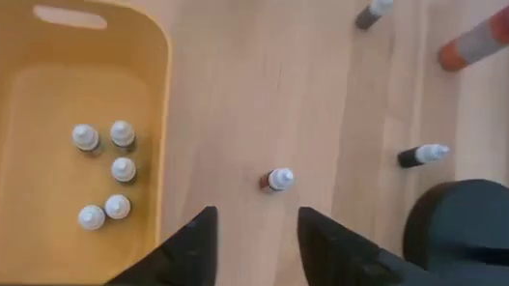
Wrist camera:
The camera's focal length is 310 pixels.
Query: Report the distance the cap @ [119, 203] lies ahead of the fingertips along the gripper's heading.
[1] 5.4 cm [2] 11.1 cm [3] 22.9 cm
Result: 2
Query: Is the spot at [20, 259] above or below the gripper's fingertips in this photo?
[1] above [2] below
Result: 2
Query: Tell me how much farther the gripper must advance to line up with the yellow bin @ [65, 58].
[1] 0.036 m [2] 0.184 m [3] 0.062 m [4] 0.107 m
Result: 2
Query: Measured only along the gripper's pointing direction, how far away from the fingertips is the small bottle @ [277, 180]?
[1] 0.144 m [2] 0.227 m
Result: 1
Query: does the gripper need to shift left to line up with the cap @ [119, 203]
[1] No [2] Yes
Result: 2
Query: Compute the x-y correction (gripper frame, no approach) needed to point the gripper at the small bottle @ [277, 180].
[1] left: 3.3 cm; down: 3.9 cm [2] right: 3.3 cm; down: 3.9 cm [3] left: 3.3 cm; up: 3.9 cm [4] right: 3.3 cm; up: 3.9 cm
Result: 2
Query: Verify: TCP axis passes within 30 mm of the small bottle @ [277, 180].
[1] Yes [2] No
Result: 2
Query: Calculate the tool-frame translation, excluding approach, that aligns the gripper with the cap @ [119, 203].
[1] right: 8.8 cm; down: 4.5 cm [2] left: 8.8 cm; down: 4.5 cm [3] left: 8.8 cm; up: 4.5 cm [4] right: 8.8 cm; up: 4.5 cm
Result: 2
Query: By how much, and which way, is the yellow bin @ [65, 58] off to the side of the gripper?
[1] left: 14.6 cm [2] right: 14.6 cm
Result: 1
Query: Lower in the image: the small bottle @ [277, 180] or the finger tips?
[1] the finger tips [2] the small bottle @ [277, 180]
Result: 1
